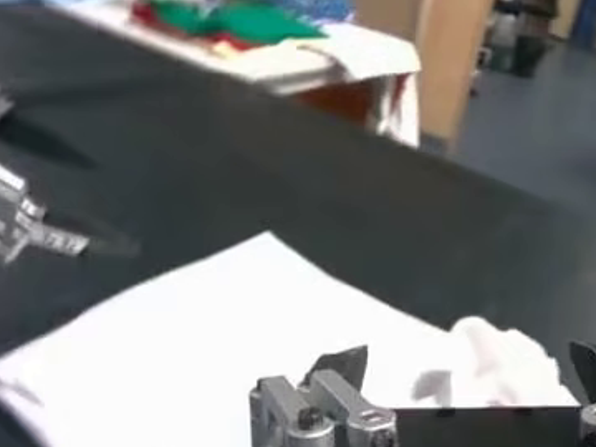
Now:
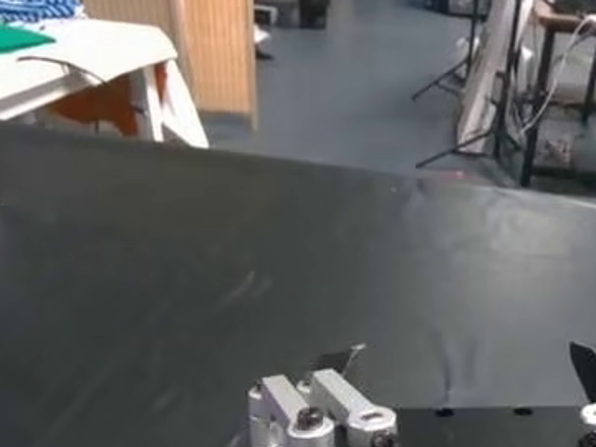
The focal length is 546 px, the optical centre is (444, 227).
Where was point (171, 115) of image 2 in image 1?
[396, 125]
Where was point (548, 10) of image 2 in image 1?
out of view
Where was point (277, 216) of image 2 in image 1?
[517, 251]
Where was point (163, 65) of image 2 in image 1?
[404, 77]
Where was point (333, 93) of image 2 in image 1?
[528, 140]
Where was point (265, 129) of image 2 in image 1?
[464, 158]
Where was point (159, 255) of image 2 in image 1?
[400, 259]
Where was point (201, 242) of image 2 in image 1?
[440, 257]
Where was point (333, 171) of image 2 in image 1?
[574, 219]
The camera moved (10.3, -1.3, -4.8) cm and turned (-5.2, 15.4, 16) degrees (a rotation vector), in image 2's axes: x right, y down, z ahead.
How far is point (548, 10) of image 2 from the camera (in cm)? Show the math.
Match in image 1: out of view, so can't triangulate
Depth: about 219.1 cm
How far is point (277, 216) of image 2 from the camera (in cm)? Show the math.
Match in image 1: (517, 251)
Lens distortion: small
Corrected for the turn = (517, 251) rotated by (5.2, -15.4, -16) degrees = (368, 201)
Parallax in x = 368 - 277 = 91 px
Pixels from centre = 368 - 444 = -76 px
Depth = (focal length * move right - pixels from centre * move ahead) / parallax = (546 * 10.3 - (-76) * (-4.8)) / 91 = (5623.8 - 364.8) / 91 = 5259 / 91 = 57.8 cm
